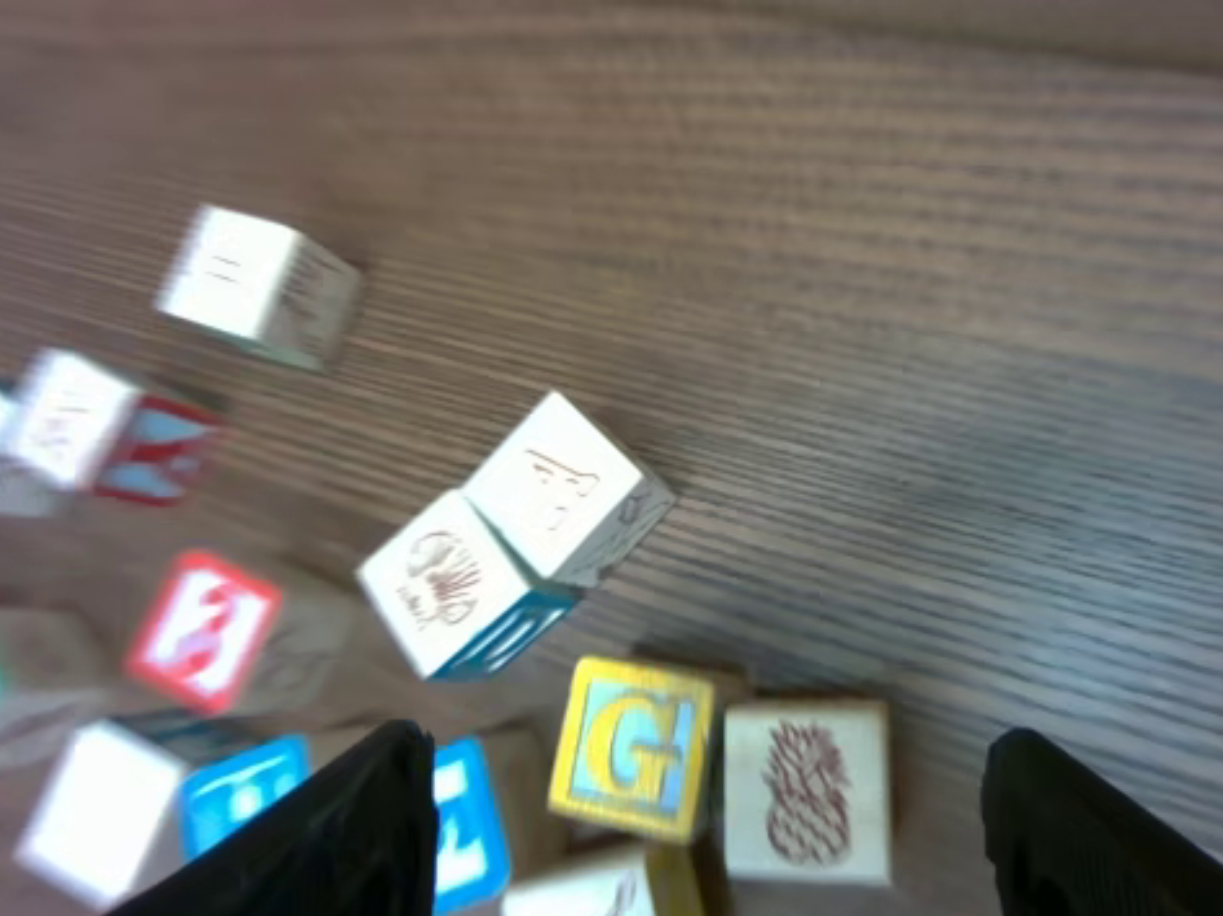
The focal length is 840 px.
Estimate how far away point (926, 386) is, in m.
0.20
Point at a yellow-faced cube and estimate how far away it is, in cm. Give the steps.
Position in the image: (629, 772)
Edges: (621, 828), (654, 668)
Apparent span = sqrt((654 - 621)^2 + (828 - 668)^2) = 163 px
Physical span ≈ 3.1 cm
Depth = focal length * physical span / apparent span = 840 * 3.1 / 163 = 16.0 cm
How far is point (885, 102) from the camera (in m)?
0.22
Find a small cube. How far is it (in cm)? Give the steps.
Position in the image: (808, 793)
Edges: (808, 702), (808, 881)
Apparent span = 881 - 702 = 179 px
Physical span ≈ 3.2 cm
Depth = focal length * physical span / apparent span = 840 * 3.2 / 179 = 15.0 cm
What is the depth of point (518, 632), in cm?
19.2
